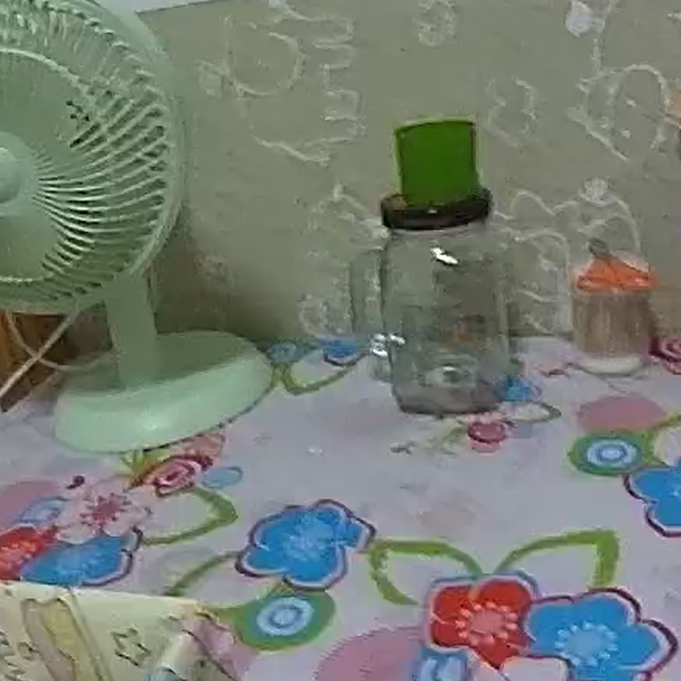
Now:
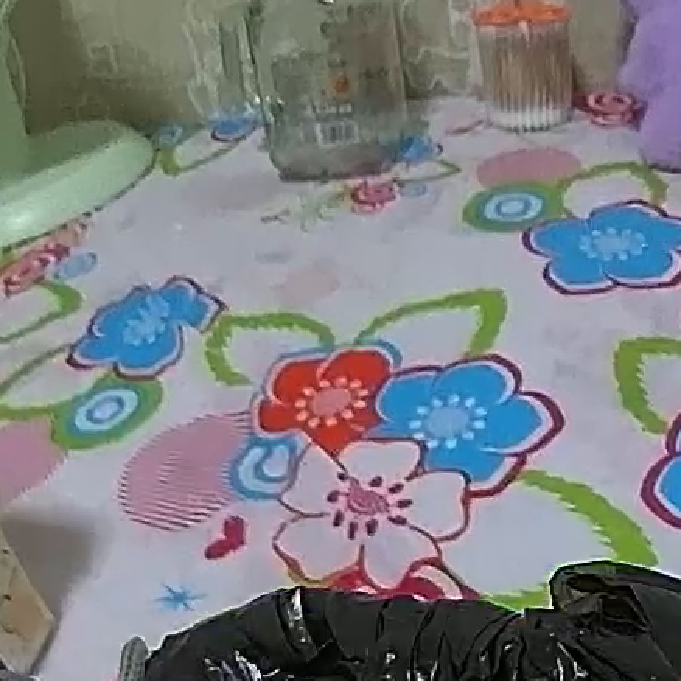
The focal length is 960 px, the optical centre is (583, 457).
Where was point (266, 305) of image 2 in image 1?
[414, 533]
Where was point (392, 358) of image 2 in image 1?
[531, 588]
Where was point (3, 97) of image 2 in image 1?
[140, 306]
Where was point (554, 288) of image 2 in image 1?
[656, 530]
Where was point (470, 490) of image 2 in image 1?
out of view
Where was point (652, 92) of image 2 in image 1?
out of view
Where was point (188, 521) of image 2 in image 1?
out of view
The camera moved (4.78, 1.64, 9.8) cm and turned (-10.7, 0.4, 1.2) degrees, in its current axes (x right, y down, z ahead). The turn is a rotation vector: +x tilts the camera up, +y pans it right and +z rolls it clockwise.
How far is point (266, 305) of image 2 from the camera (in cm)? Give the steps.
In image 1: (414, 533)
Lens distortion: too large to triangulate
Depth ~ 41.5 cm
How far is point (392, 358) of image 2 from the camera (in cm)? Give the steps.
In image 1: (531, 588)
Lens distortion: small
Without the rotation = (531, 588) rotated by (10.7, -0.4, -1.2) degrees = (526, 409)
Shift in x = 526 - 392 = 134 px
Pixels from centre = 526 - 583 = -57 px
Depth = (focal length * move right - pixels from centre * move ahead) / shift = (960 * 4.78 - (-57) * 9.8) / 134 = (4588.8 - (-558.6)) / 134 = 5147.4 / 134 = 38.4 cm
